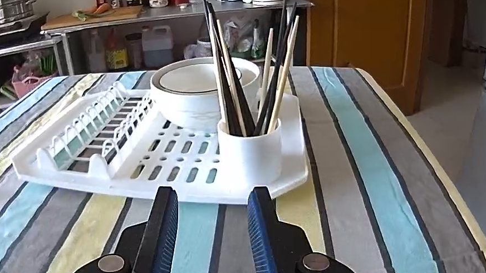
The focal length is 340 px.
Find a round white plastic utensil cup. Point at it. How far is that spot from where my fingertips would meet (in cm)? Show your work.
Where the fingertips would meet: pixel (212, 206), depth ~ 12.9 cm
Round white plastic utensil cup: pixel (254, 161), depth ~ 34.4 cm
Ahead = object depth - fingertip depth = 34.4 - 12.9 = 21.5 cm
Right of the fingertips ~ 4.4 cm
Down from the fingertips ~ 1.4 cm
Straight-line distance = sqrt(ahead**2 + right**2 + down**2) = sqrt(21.5**2 + 4.4**2 + 1.4**2) = 22.0 cm
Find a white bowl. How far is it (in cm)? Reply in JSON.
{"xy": [198, 108], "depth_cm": 42.8}
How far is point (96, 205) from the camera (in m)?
0.358
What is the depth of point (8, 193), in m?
0.380
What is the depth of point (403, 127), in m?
0.460
